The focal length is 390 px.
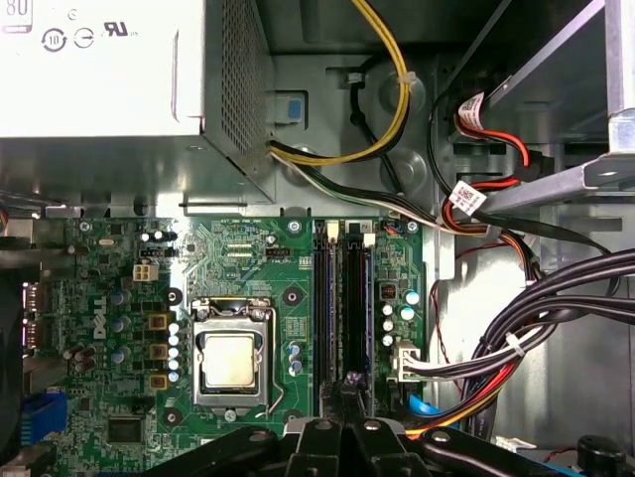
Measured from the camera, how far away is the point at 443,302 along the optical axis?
25.6 centimetres

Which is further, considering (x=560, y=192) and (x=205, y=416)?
(x=205, y=416)

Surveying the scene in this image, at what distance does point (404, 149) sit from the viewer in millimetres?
257

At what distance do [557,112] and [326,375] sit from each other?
7.43 inches

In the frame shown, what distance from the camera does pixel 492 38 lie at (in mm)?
184

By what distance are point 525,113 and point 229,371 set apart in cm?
21.7

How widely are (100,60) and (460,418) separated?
20.6 cm

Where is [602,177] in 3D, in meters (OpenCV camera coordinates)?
(0.083, -0.019, 0.113)

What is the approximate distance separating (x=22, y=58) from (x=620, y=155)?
0.162 meters

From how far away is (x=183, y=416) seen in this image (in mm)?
243

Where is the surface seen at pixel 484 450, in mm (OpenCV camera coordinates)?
(41, 51, 95)

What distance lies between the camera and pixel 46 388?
227mm

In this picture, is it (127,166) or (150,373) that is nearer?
(127,166)

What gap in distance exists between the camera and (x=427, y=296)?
0.252 meters

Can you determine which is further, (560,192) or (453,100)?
(453,100)

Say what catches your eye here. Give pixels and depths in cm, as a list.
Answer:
- green motherboard (249,268): 24.6 cm
- grey metal power supply box (109,79): 10.5 cm
- square silver processor socket (231,357): 23.8 cm

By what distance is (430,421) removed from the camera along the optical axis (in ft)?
0.647

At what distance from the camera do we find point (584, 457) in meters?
0.224
